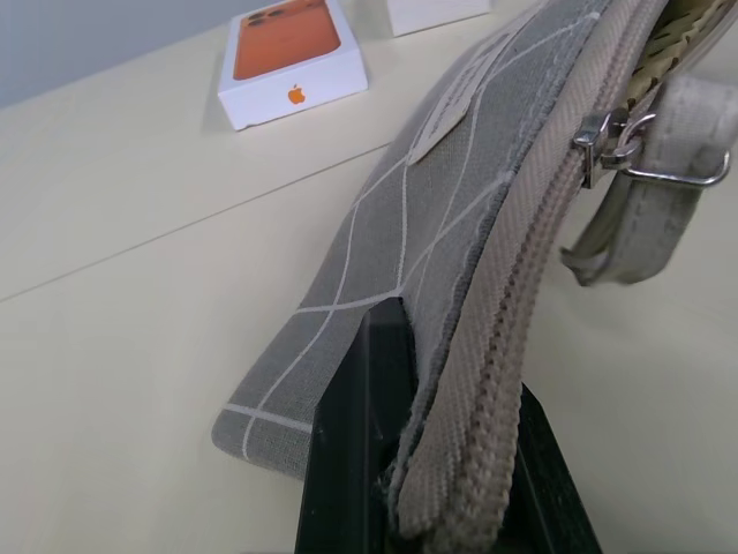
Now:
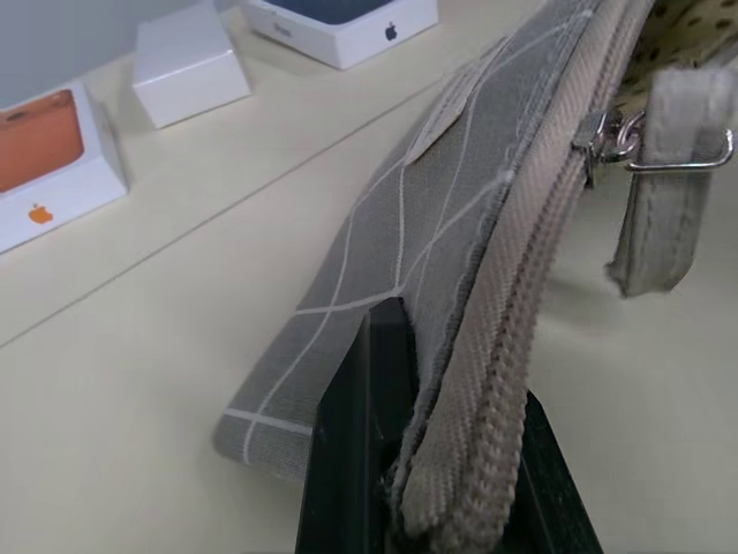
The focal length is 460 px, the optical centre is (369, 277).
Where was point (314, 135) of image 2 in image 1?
hidden
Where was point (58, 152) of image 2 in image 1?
[312, 45]
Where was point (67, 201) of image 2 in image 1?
[313, 89]
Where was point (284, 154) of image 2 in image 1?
hidden
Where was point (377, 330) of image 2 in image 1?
on the gripper
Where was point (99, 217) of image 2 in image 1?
[337, 108]
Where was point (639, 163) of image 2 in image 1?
on the gripper
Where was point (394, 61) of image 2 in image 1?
out of view
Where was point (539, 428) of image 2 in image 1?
on the gripper
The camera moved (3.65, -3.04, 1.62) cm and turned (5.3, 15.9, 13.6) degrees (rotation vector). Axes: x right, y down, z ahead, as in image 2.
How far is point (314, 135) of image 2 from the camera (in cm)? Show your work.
Match in image 1: hidden, so can't triangulate
Depth ≈ 28.1 cm
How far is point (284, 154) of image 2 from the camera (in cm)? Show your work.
Match in image 1: hidden, so can't triangulate
Depth ≈ 27.6 cm
